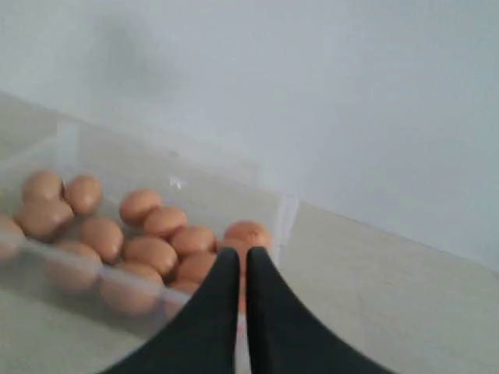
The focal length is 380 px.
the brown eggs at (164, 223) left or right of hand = Left.
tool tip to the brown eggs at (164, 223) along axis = 0.287 m.
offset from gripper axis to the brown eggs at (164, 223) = 0.092 m to the left / 0.135 m down.
